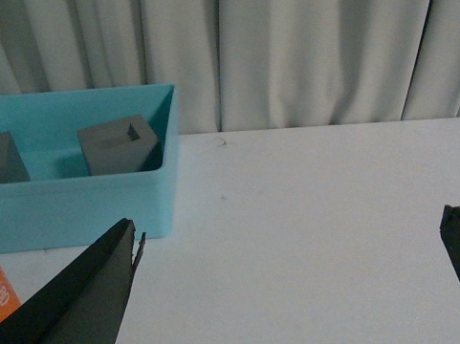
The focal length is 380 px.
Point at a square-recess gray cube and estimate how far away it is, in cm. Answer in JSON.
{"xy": [123, 145], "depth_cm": 47.0}
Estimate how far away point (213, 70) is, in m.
0.607
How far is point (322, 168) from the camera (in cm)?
56.3
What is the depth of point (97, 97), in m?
0.587
